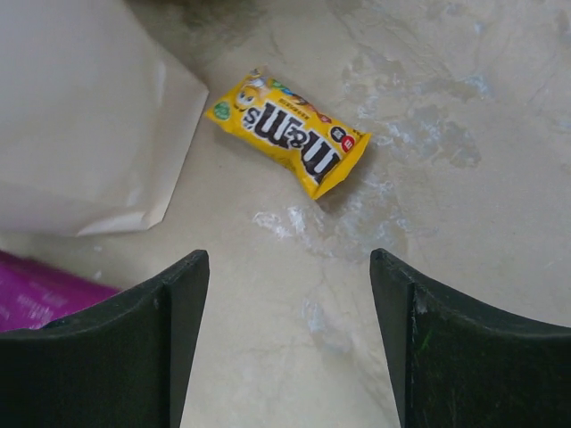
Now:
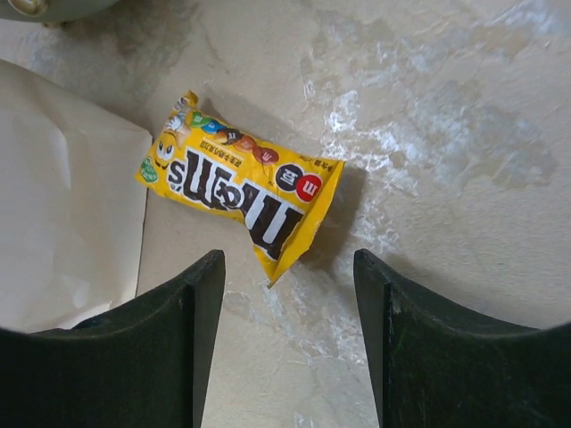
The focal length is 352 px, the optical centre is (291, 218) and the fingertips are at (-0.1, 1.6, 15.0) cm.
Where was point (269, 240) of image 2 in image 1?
[318, 171]
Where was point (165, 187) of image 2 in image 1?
[237, 125]
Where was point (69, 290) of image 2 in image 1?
[131, 186]
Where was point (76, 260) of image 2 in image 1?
[142, 164]
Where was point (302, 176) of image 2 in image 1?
[345, 135]
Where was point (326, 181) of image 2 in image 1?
[357, 143]
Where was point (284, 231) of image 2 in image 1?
[328, 167]
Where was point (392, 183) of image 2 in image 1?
[392, 154]
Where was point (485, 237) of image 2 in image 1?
[441, 191]
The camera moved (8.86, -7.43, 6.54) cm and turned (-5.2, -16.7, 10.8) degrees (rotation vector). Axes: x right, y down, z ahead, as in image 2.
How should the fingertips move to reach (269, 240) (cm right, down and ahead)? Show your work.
Same point in image 1: (318, 171)
Lens distortion: small
Corrected for the turn = (318, 171) rotated by (5.2, 16.7, -10.8) degrees = (414, 119)
Disparity in x = 414 - 269 = 145 px
Pixels from centre = 414 - 291 = 123 px
Depth = (focal length × move right - pixels from centre × move ahead) / disparity = (352 × 8.86 - 123 × 6.54) / 145 = (3118.72 - 804.42) / 145 = 2314.3 / 145 = 16.0 cm
Right of the camera = (x - centre x) × depth / focal length = (269 - 291) × 16.0 / 352 = -1.0 cm
Down from the camera = (y - centre y) × depth / focal length = (240 - 218) × 16.0 / 352 = 1.0 cm
Offset = (right, down, depth) - fingertips = (-1.0, 1.0, 16.0) - (-0.1, 1.6, 15.0) = (-0.9, -0.6, 1.0) cm
Would the fingertips close on that exact spot? maybe
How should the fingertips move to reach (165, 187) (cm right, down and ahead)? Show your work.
Same point in image 1: (237, 125)
Lens distortion: small
Corrected for the turn = (237, 125) rotated by (5.2, 16.7, -10.8) degrees = (320, 93)
Disparity in x = 320 - 165 = 155 px
Pixels from centre = 320 - 291 = 29 px
Depth = (focal length × move right - pixels from centre × move ahead) / disparity = (352 × 8.86 - 29 × 6.54) / 155 = (3118.72 - 189.66) / 155 = 2929.06 / 155 = 18.9 cm
Right of the camera = (x - centre x) × depth / focal length = (165 - 291) × 18.9 / 352 = -6.8 cm
Down from the camera = (y - centre y) × depth / focal length = (187 - 218) × 18.9 / 352 = -1.7 cm
Offset = (right, down, depth) - fingertips = (-6.8, -1.7, 18.9) - (-0.1, 1.6, 15.0) = (-6.7, -3.3, 3.9) cm
Would the fingertips close on that exact spot? no
